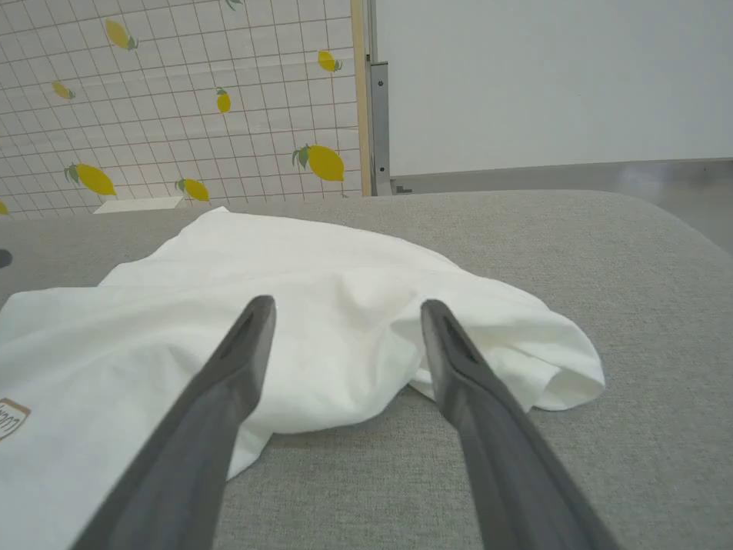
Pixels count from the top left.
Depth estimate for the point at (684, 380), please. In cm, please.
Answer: 21.3 centimetres.
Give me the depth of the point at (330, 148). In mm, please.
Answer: 865 millimetres.
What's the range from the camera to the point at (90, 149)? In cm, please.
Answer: 85.1 centimetres.
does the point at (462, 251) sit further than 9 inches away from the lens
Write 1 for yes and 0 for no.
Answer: 1
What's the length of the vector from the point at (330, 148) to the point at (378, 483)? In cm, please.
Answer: 79.9 centimetres.
